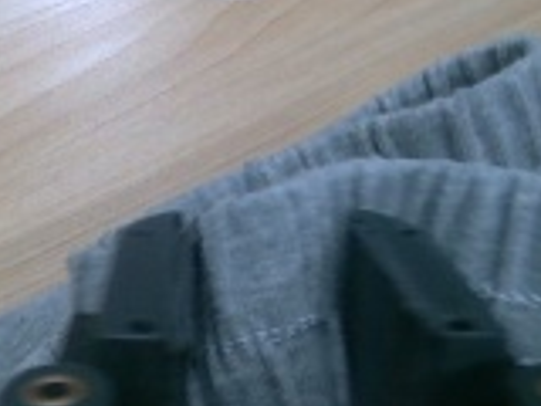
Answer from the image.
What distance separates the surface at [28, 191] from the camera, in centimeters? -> Roughly 18.6cm from the viewpoint.
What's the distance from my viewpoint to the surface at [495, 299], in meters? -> Somewhere near 0.115m.
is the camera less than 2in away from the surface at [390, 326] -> no
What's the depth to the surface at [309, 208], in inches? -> About 4.7in.
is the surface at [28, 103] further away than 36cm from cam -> no
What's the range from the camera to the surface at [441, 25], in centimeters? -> About 26.7cm from the camera.
